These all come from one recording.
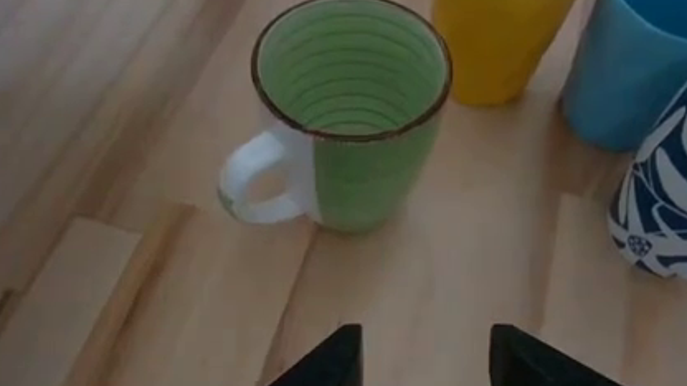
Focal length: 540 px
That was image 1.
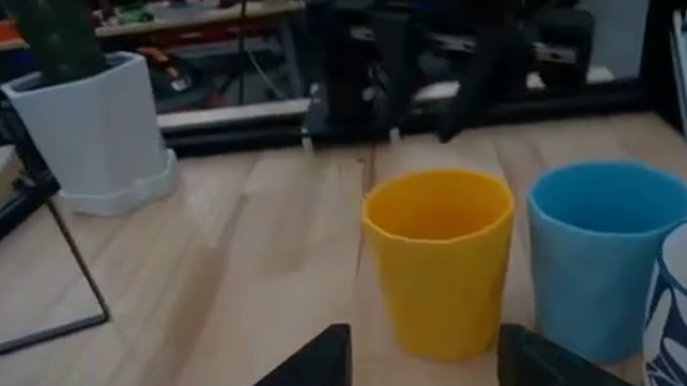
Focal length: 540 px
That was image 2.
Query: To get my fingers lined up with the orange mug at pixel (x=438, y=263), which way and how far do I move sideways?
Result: 0.7 inches right to line up with the orange mug at pixel (x=438, y=263).
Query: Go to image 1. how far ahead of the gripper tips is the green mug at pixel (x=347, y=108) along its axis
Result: Still 7.8 inches.
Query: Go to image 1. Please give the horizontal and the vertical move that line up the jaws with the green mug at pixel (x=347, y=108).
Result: 1.2 inches left and 1.4 inches up.
